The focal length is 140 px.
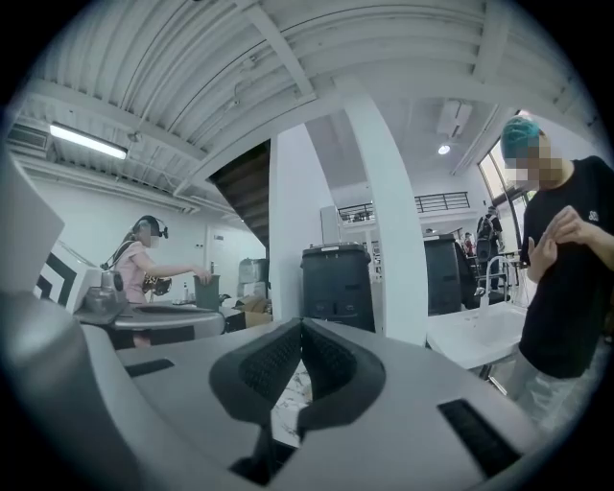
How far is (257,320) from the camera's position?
1.167m

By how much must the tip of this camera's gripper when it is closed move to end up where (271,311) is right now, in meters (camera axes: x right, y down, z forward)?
(-0.340, 0.633, 1.377)

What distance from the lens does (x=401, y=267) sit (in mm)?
598

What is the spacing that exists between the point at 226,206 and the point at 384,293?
11.282ft

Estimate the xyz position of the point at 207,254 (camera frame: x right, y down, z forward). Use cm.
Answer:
(-231.5, 15.4, 315.5)

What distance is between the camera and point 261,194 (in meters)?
2.234

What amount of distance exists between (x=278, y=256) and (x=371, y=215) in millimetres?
5317

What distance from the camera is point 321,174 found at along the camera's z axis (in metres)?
2.826

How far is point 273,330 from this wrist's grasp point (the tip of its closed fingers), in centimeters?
2.1

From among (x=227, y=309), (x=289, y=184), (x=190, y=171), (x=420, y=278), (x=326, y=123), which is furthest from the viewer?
(x=326, y=123)

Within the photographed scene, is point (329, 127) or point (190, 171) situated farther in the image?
point (329, 127)

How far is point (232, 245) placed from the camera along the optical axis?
389.7 centimetres

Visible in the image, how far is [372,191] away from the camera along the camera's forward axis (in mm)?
685

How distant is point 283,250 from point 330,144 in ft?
12.586

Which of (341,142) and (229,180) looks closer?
(229,180)

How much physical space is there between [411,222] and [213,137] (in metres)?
2.277

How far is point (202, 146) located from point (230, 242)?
2723 mm

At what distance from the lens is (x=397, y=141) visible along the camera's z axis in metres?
3.006

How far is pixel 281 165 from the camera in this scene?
134.0 cm

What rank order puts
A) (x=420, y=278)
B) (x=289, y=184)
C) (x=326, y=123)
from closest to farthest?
(x=420, y=278)
(x=289, y=184)
(x=326, y=123)

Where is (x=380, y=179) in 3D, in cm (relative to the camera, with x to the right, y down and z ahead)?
(40.9, -36.2, 67.0)

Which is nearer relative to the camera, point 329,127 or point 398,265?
point 398,265

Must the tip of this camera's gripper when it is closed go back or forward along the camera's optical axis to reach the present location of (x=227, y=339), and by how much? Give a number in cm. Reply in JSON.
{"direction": "back", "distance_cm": 4.2}

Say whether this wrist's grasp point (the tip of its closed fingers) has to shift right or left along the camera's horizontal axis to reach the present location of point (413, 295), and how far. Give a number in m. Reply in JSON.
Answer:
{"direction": "right", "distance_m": 0.517}

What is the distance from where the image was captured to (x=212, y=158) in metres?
1.528

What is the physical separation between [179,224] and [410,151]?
6.321m

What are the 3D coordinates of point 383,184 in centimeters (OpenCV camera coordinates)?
(41.8, -33.2, 66.2)
